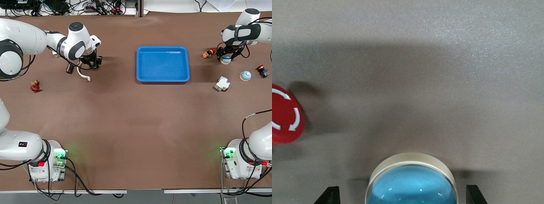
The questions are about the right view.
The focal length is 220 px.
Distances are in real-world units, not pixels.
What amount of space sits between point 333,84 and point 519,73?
0.115 m

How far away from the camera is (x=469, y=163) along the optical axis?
14.5cm

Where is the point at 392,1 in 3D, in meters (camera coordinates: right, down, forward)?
(-0.009, -0.057, 0.125)

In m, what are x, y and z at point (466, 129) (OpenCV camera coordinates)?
(0.039, 0.018, 0.139)

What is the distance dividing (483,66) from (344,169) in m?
0.115

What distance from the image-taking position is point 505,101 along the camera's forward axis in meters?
0.134

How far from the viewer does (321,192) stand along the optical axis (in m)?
0.155

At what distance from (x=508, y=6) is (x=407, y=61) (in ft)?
0.216

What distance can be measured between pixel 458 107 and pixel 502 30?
2.08 inches

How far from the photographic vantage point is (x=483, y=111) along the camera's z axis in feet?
0.446

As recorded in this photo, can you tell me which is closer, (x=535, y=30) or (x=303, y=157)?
(x=535, y=30)

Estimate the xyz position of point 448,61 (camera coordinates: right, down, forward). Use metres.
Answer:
(0.025, -0.024, 0.131)

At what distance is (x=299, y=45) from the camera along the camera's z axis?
13.3 centimetres

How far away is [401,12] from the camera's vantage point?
12.6cm

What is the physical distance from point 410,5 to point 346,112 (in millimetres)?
77

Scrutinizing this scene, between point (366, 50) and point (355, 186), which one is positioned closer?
point (366, 50)

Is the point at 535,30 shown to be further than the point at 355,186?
No

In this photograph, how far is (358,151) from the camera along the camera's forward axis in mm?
147

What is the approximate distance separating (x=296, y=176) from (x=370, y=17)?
120mm

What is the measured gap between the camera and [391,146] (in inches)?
5.70

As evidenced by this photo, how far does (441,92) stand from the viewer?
135 millimetres
